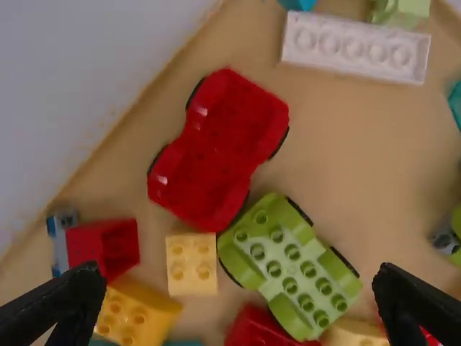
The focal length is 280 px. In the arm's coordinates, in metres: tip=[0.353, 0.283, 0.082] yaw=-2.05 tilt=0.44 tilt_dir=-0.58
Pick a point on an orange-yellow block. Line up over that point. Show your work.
Orange-yellow block: at (136, 314)
Where the gripper would land: (231, 226)
Error right in the image ≈ -0.063 m
Error up in the image ≈ -0.059 m
Image right, in the arm's axes = (cos(yaw), sin(yaw)) = (cos(-2.05), sin(-2.05)) = (-0.461, -0.887)
Image up, in the arm's axes = (-sin(yaw), cos(yaw)) = (0.887, -0.461)
Move = error right * image right + error up * image up = -0.063 * (-0.461, -0.887) + (-0.059) * (0.887, -0.461) = (-0.023, 0.083) m
Target = tip + move = (0.353, 0.283) + (-0.023, 0.083) = (0.330, 0.366) m
Length of the move = sqrt((-0.023)^2 + 0.083^2) = 0.086 m
Lined up before moving (within 0.02 m)? 0.086 >= 0.02, so no
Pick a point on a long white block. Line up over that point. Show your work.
Long white block: at (354, 47)
Where the gripper would land: (231, 226)
Error right in the image ≈ 0.081 m
Error up in the image ≈ 0.115 m
Image right, in the arm's axes = (cos(yaw), sin(yaw)) = (cos(-2.05), sin(-2.05)) = (-0.461, -0.887)
Image up, in the arm's axes = (-sin(yaw), cos(yaw)) = (0.887, -0.461)
Move = error right * image right + error up * image up = 0.081 * (-0.461, -0.887) + 0.115 * (0.887, -0.461) = (0.065, -0.125) m
Target = tip + move = (0.353, 0.283) + (0.065, -0.125) = (0.418, 0.158) m
Length of the move = sqrt(0.065^2 + (-0.125)^2) = 0.141 m
Lined up before moving (within 0.02 m)? 0.141 >= 0.02, so no
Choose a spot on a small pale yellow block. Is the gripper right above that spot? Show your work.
Small pale yellow block: at (191, 263)
Where the gripper would land: (231, 226)
Error right in the image ≈ -0.026 m
Error up in the image ≈ -0.025 m
Image right, in the arm's axes = (cos(yaw), sin(yaw)) = (cos(-2.05), sin(-2.05)) = (-0.461, -0.887)
Image up, in the arm's axes = (-sin(yaw), cos(yaw)) = (0.887, -0.461)
Move = error right * image right + error up * image up = -0.026 * (-0.461, -0.887) + (-0.025) * (0.887, -0.461) = (-0.010, 0.035) m
Target = tip + move = (0.353, 0.283) + (-0.010, 0.035) = (0.343, 0.318) m
Length of the move = sqrt((-0.010)^2 + 0.035^2) = 0.036 m
Lined up (within 0.02 m)? 0.036 >= 0.02, so no
